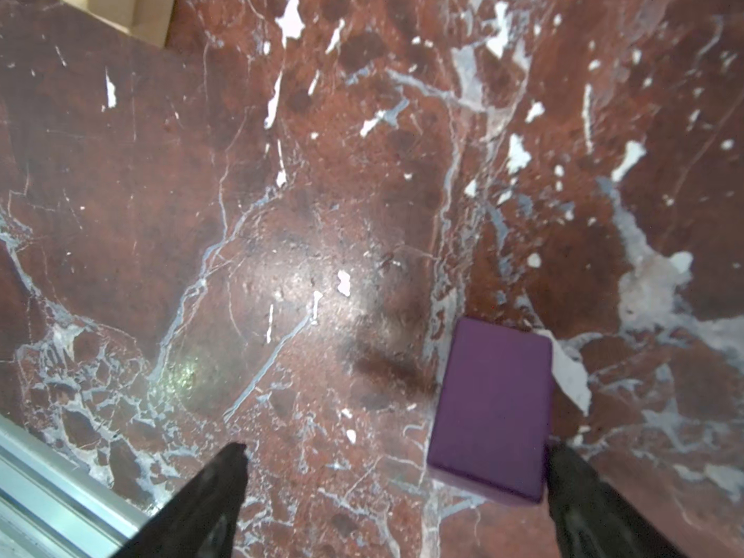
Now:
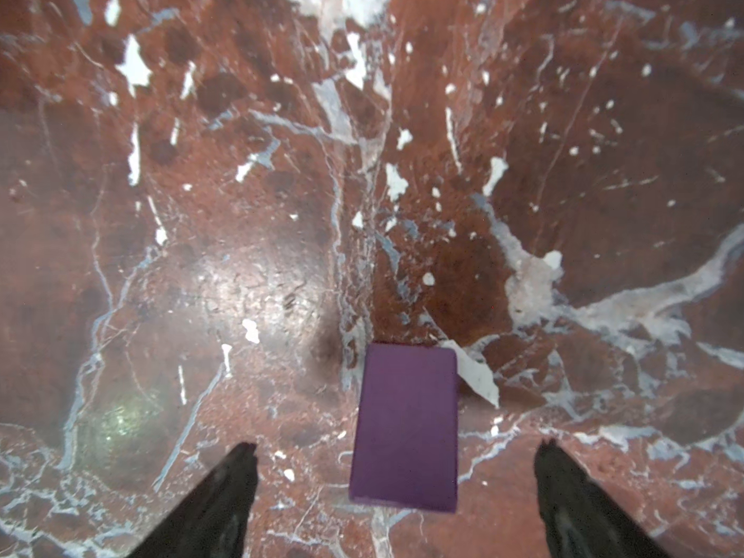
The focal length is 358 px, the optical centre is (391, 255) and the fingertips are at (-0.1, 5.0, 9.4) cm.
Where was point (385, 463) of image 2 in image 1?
[462, 433]
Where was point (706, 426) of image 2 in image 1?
out of view
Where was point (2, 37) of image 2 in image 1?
out of view
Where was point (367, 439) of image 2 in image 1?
[447, 406]
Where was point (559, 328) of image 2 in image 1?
[676, 340]
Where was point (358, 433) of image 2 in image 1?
[437, 398]
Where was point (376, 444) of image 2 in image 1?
[456, 412]
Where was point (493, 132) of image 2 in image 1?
[634, 115]
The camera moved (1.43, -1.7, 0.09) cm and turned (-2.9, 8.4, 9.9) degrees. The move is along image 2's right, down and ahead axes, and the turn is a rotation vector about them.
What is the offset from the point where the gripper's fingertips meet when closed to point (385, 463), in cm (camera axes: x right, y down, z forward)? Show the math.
Same point in image 1: (462, 433)
Lens distortion: small
Without the rotation = (462, 433) rotated by (2.9, -8.4, -9.9) degrees = (434, 398)
Shift in y = 398 - 463 = -65 px
Pixels from centre = 398 - 255 = 143 px
Depth = (focal length × move down - pixels from centre × move ahead) / shift = (358 × (-1.7) - 143 × 0.09) / (-65) = (-608.6 - 12.87) / (-65) = -621.47 / (-65) = 9.6 cm
Right of the camera ≈ -0.2 cm
Down from the camera ≈ 5.2 cm
From the fingertips = (right, down, depth) - fingertips = (-0.2, 5.2, 9.6) - (-0.1, 5.0, 9.4) = (-0.1, 0.2, 0.2) cm
Between the fingers? yes
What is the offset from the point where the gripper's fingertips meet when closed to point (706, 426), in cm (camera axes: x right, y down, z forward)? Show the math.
Same point in image 1: out of view, so can't triangulate
Depth ≈ 11.3 cm
Right of the camera ≈ 10.0 cm
Down from the camera ≈ 5.1 cm
From the fingertips = (right, down, depth) - fingertips = (10.0, 5.1, 11.3) - (-0.1, 5.0, 9.4) = (10.1, 0.1, 1.9) cm
Between the fingers? no
